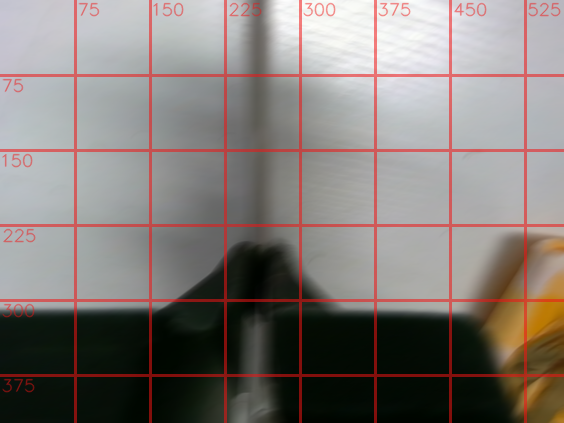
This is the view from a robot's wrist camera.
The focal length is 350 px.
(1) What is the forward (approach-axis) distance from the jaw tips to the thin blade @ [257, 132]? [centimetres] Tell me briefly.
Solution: It's 2.5 cm.
